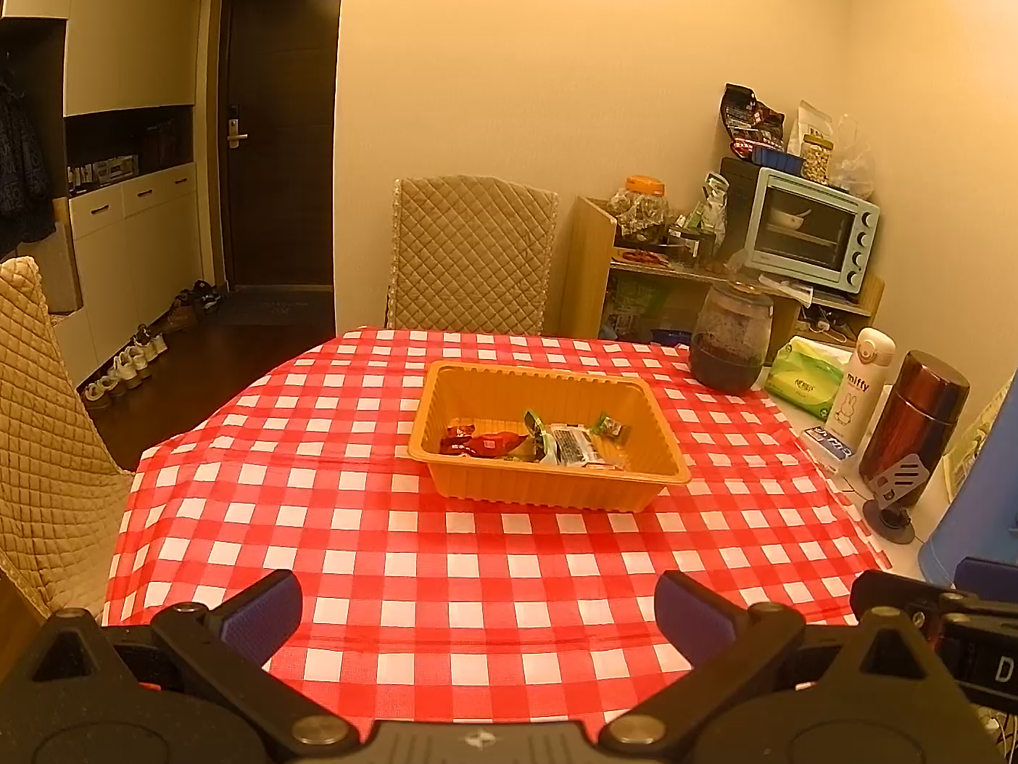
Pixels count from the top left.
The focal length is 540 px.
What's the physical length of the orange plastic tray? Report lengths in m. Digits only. 0.281
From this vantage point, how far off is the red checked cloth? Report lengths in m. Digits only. 0.477
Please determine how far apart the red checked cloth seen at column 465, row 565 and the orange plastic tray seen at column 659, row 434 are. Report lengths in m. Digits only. 0.261
